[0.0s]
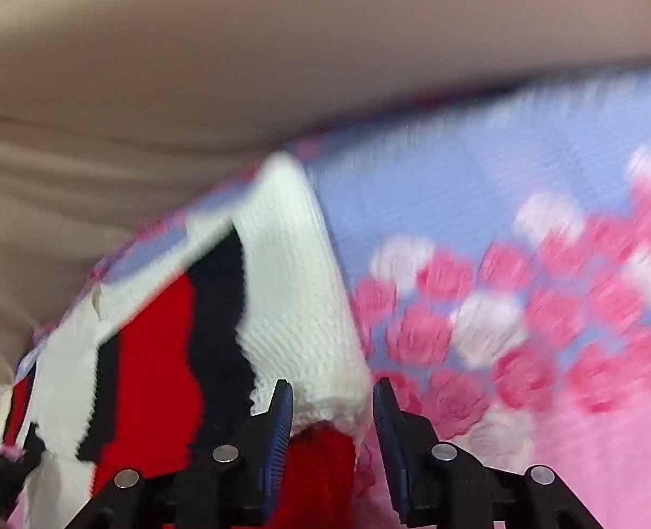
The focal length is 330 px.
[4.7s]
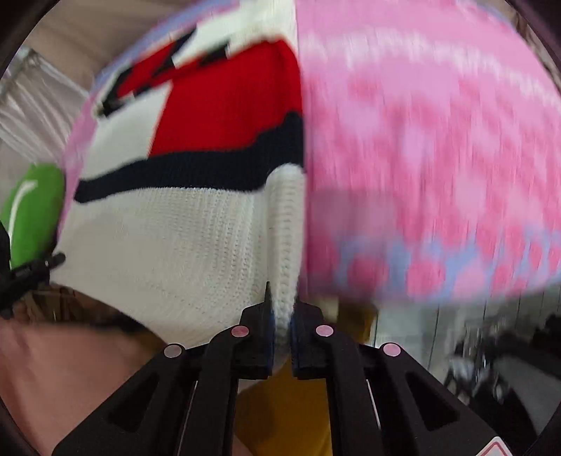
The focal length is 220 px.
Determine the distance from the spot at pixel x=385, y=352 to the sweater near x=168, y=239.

That's roughly 182 mm.

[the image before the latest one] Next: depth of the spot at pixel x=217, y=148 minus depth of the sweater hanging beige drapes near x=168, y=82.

99 mm farther.

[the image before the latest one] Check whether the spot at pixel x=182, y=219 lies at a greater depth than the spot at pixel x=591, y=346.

yes

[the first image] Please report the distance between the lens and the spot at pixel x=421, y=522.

57 mm or so.

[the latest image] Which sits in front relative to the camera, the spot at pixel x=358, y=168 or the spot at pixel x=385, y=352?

Looks like the spot at pixel x=385, y=352.

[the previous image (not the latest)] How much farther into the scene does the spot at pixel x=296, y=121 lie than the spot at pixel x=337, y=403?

About 172 mm.

